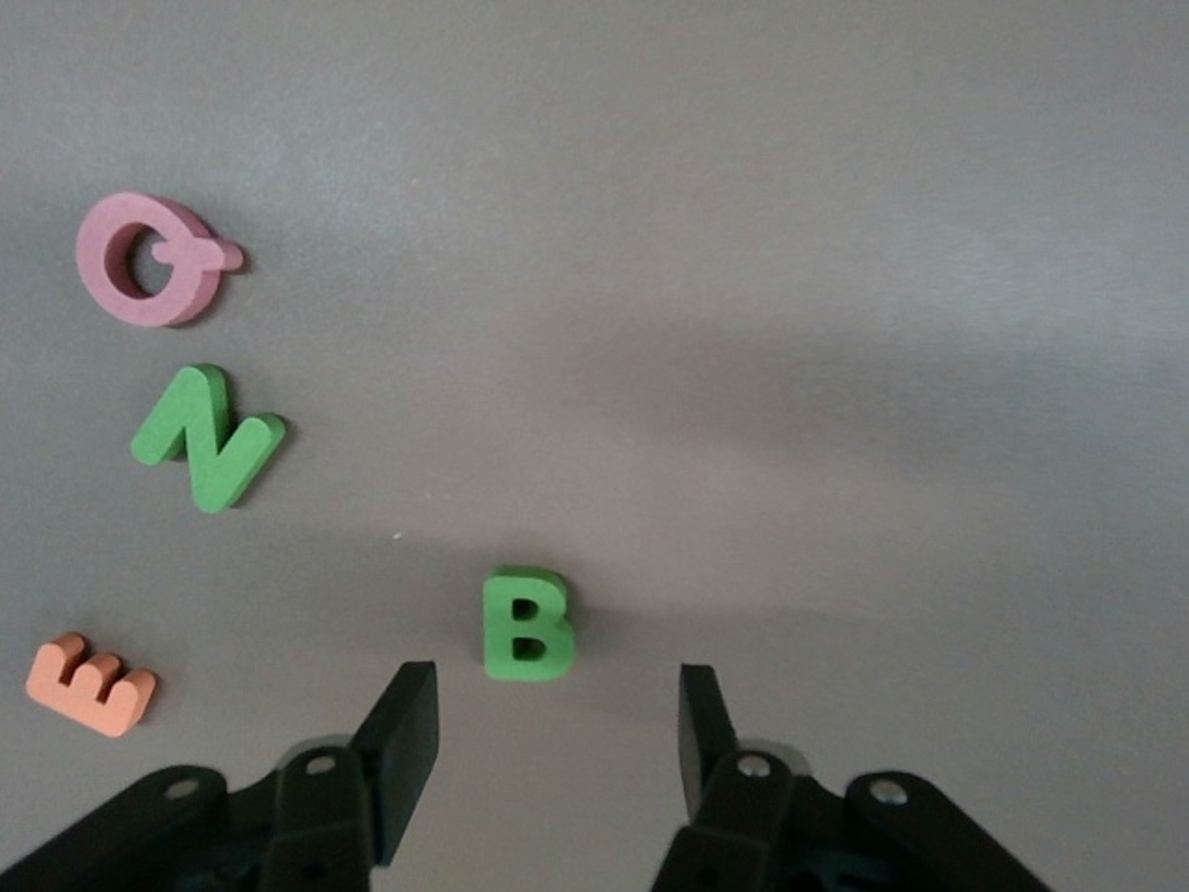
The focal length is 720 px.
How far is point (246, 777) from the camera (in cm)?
22.1
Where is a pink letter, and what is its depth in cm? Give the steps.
Position in the image: (155, 257)
Edges: (109, 313), (188, 208)
Span in pixels = √((188 - 109)² + (313 - 208)²) = 131 px
Physical span ≈ 3.4 cm
Depth = focal length × physical span / span in pixels = 720 × 3.4 / 131 = 18.7 cm
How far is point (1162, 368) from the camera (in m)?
0.18
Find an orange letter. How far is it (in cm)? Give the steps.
Position in the image: (90, 681)
Edges: (34, 656), (145, 712)
Span in pixels = √((145 - 34)² + (712 - 656)²) = 124 px
Physical span ≈ 3.5 cm
Depth = focal length × physical span / span in pixels = 720 × 3.5 / 124 = 20.3 cm
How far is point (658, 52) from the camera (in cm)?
17.0
